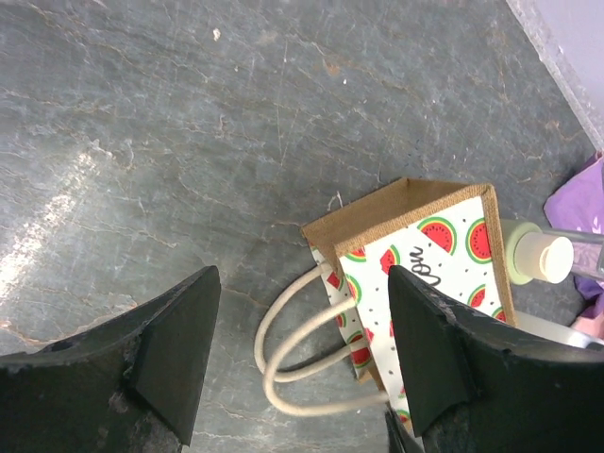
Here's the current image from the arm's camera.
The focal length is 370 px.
**Find the depth of point (300, 387). Round it. Use a full sentence.**
The camera is separated from point (300, 387) by 43 centimeters.

**From the camera, how far is point (402, 41)? Round it. Use a full sentence.**
From the lens, point (402, 41) is about 44 centimeters away.

**What's the camera's distance to point (269, 343)? Round it. Use a full sentence.**
The distance from the camera to point (269, 343) comes out to 41 centimeters.

**How far is point (293, 204) from me, looking through this camera? Round it. Use a full sentence.**
The camera depth at point (293, 204) is 40 centimeters.

**From the camera, how far is point (366, 113)? Round it. Use a full sentence.**
The z-distance from the camera to point (366, 113) is 43 centimeters.

